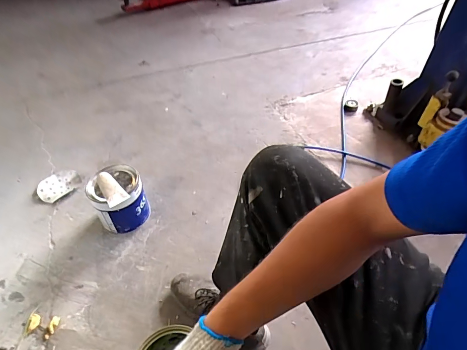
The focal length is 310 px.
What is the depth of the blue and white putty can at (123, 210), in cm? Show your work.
Endpoints: (102, 168), (136, 228)
Actual span ≈ 21.3 cm
Apparent span = √((136 - 102)² + (228 - 168)²) = 69 px
Depth = focal length · actual span / apparent span = 310 · 21.3 / 69 = 95.7 cm
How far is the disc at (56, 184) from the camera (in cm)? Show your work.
Endpoints: (38, 197), (77, 173)
Actual span ≈ 17.0 cm
Apparent span = √((77 - 38)² + (197 - 173)²) = 46 px
Depth = focal length · actual span / apparent span = 310 · 17.0 / 46 = 114.6 cm
